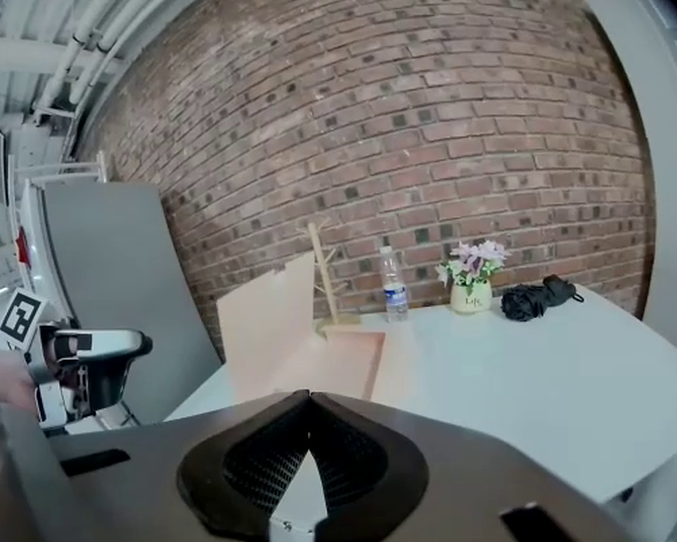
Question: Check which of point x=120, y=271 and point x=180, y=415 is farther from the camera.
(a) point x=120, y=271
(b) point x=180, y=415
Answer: a

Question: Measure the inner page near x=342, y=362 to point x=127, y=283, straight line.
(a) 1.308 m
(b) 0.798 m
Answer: b

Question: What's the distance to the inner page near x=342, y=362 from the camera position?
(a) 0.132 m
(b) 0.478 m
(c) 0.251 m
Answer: b

